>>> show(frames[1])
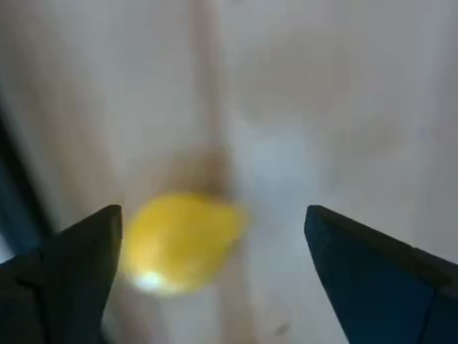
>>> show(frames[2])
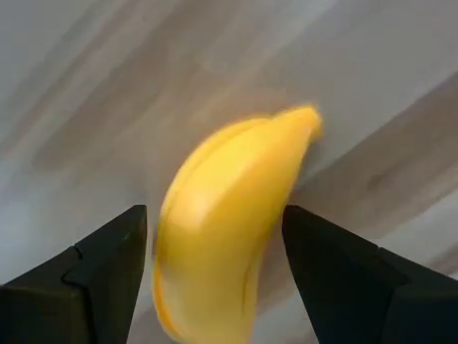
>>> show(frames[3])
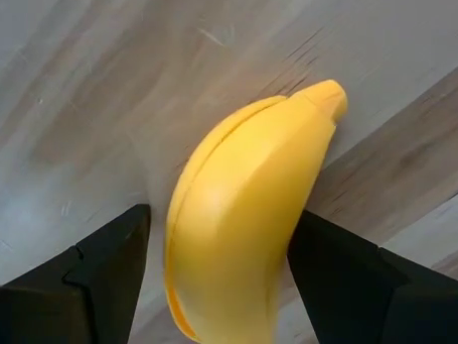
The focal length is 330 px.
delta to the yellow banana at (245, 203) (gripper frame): Right by 0.3 centimetres; up by 1.8 centimetres; back by 2.3 centimetres
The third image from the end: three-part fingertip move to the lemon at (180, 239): Left by 1.6 centimetres; down by 2.9 centimetres; forward by 3.5 centimetres
